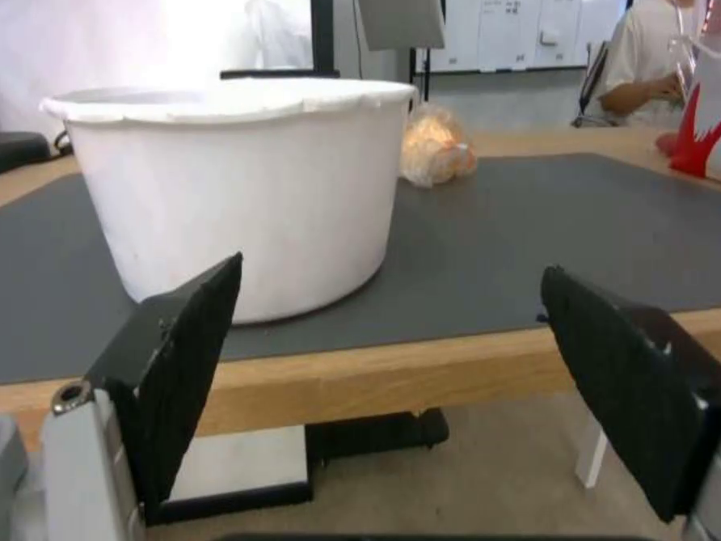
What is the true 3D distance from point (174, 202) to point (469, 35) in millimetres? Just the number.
2995
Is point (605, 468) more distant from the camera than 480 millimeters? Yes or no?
Yes
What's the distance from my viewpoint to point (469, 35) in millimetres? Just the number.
2782
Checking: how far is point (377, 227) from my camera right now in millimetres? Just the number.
253
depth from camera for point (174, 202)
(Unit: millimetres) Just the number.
190
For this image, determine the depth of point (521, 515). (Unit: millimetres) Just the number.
1066
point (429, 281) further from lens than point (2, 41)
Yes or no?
No
